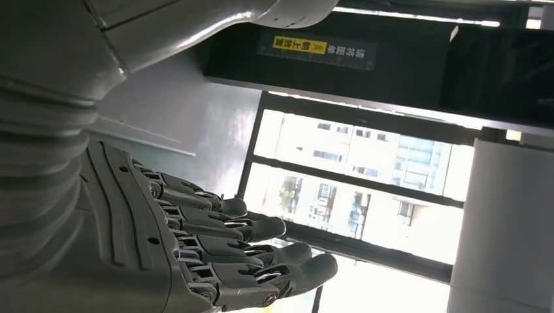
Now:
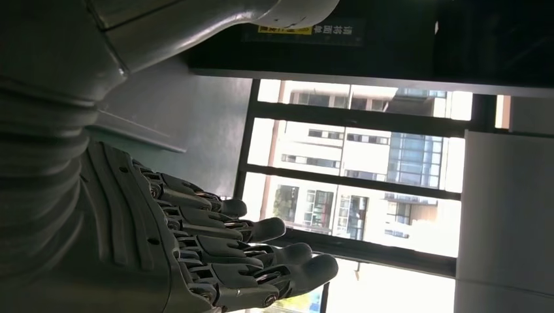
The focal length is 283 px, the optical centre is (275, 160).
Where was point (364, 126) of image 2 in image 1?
[374, 127]
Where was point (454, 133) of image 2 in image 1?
[463, 141]
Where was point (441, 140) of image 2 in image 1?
[451, 144]
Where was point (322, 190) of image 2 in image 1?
[326, 183]
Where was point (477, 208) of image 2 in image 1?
[478, 217]
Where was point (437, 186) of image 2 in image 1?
[442, 189]
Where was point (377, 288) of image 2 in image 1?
[372, 286]
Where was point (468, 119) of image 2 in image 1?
[479, 128]
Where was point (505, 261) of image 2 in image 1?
[501, 272]
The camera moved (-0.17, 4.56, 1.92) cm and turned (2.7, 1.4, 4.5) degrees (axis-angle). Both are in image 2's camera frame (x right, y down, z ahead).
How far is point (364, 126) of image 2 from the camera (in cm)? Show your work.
Same point in image 1: (374, 127)
Lens distortion: small
Without the rotation = (374, 127) rotated by (-2.7, -1.4, -4.5) degrees = (364, 133)
Disparity in y = 133 - 126 = 7 px, too small to triangulate
Estimated depth ~ 215.0 cm
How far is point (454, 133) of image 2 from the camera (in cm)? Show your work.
Same point in image 1: (463, 141)
Lens distortion: small
Without the rotation = (463, 141) rotated by (-2.7, -1.4, -4.5) degrees = (451, 140)
Disparity in y = 140 - 133 = 7 px, too small to triangulate
Estimated depth ~ 200.1 cm
